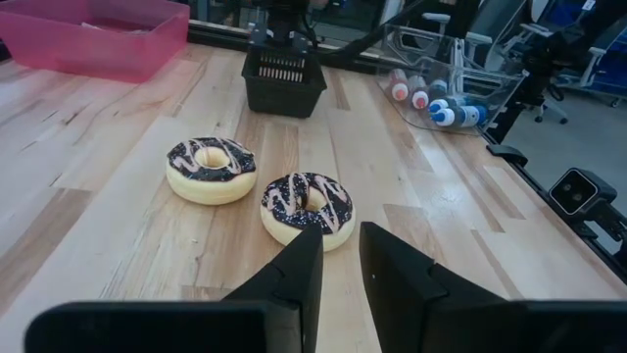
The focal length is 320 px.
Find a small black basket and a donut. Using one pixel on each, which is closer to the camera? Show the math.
Small black basket: pixel (286, 84), depth ≈ 41.2 cm
Donut: pixel (210, 168), depth ≈ 28.0 cm
Depths: 28.0 < 41.2
Closer to the camera: donut
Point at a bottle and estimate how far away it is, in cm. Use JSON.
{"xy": [458, 117], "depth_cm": 51.7}
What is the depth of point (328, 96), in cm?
55.2
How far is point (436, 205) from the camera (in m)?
0.354
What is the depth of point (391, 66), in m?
0.627
